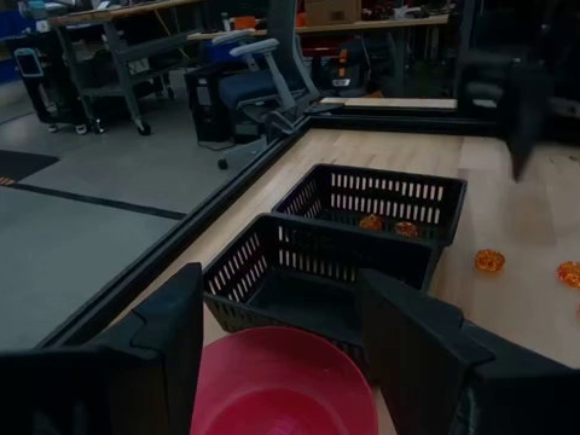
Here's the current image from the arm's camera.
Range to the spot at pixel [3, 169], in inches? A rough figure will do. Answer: The depth is 117 inches.
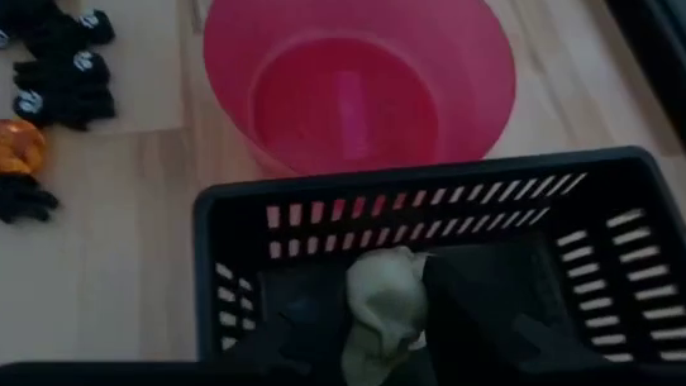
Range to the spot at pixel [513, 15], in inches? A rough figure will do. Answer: The depth is 10 inches.
